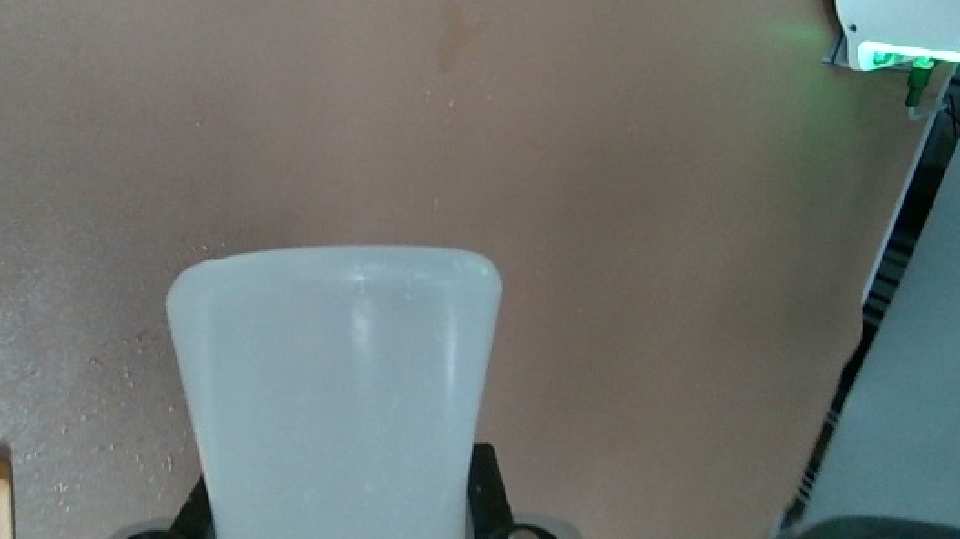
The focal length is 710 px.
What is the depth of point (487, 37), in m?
0.43
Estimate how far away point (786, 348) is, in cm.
71.8
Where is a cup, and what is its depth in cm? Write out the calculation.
Pixel: (334, 361)
Edge pixels: (199, 449), (470, 449)
Size in pixels = 470 - 199 = 271 px
Physical size: about 5.4 cm
Distance from the camera = focal length * physical size / size in pixels = 710 * 5.4 / 271 = 14.1 cm
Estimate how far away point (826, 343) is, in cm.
75.1
